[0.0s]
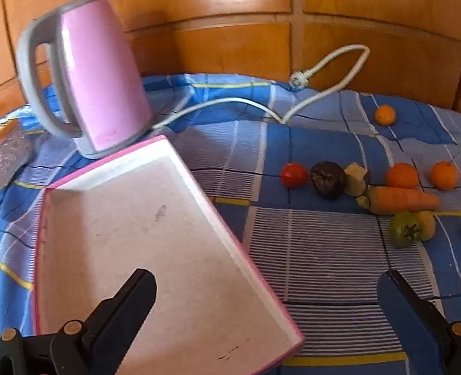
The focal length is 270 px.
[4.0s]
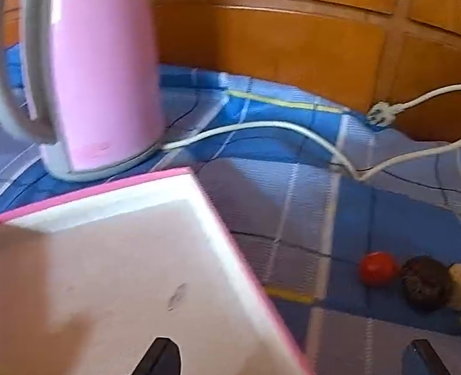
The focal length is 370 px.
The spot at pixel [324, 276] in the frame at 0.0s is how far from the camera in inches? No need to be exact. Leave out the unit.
8
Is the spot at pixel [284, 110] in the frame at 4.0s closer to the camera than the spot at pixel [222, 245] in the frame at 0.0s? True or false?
False.
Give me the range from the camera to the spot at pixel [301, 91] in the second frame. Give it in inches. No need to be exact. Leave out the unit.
19
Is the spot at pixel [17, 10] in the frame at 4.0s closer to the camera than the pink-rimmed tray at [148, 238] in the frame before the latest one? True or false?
False.
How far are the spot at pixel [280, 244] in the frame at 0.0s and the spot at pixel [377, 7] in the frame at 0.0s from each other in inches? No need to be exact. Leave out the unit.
18
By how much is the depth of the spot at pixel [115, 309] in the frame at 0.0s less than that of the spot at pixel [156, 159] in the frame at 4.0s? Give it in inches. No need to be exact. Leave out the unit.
12
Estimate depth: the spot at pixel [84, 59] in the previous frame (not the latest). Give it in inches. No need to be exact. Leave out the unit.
11
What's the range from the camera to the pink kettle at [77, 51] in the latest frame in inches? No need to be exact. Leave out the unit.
11
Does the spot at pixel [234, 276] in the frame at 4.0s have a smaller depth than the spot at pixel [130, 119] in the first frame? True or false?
True.
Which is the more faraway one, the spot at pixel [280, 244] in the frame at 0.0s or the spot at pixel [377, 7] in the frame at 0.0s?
spot at pixel [377, 7] in the frame at 0.0s
